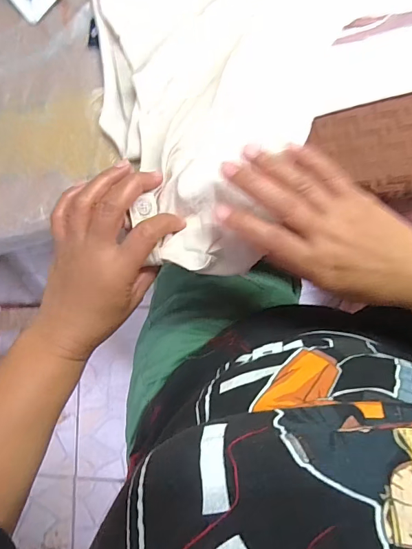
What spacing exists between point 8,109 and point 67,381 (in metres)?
0.236

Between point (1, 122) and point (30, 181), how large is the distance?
0.199 feet

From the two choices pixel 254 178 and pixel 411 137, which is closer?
pixel 254 178

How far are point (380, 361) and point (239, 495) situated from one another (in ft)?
0.512

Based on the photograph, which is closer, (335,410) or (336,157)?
(335,410)

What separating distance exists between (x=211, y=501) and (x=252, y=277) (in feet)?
1.023

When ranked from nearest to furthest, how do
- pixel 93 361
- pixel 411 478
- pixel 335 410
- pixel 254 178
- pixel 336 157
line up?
1. pixel 411 478
2. pixel 335 410
3. pixel 254 178
4. pixel 336 157
5. pixel 93 361

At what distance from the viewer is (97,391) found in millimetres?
972

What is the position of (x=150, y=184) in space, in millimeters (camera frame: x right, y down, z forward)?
(-40, -63, 278)

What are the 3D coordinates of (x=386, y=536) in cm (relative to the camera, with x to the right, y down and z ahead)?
(6.6, 9.7, 14.8)

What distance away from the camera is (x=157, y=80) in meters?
0.304

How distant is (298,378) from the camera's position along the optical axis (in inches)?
10.29

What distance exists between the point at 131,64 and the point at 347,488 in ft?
1.069

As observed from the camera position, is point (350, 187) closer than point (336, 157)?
Yes

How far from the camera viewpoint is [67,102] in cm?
33.1

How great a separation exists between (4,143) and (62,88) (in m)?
0.069

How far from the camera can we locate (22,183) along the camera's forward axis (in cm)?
32.7

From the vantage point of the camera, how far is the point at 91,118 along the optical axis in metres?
0.326

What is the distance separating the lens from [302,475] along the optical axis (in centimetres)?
16.7

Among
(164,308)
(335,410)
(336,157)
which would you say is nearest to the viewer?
(335,410)

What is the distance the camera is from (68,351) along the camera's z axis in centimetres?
28.3

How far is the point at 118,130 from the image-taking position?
12.51 inches

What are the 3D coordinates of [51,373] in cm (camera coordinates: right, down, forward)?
(-11.1, 7.2, 27.7)
